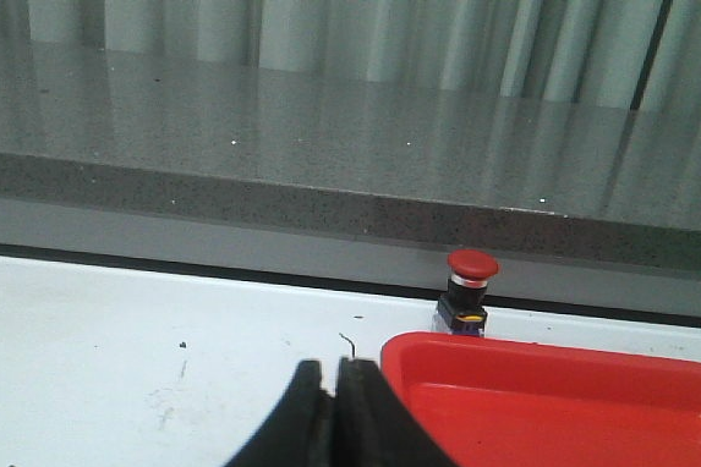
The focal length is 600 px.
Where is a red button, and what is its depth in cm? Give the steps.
Pixel: (470, 263)
Opposite edges: (447, 261), (499, 267)
Size in pixels = √((499 − 447)² + (267 − 261)²) = 52 px
Real size ≈ 3.8 cm
Depth = focal length × real size / size in pixels = 600 × 3.8 / 52 = 43.8 cm
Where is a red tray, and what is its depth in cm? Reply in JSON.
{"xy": [606, 445], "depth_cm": 38.9}
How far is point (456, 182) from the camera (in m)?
0.562
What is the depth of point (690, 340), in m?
0.528
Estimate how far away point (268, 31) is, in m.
1.009
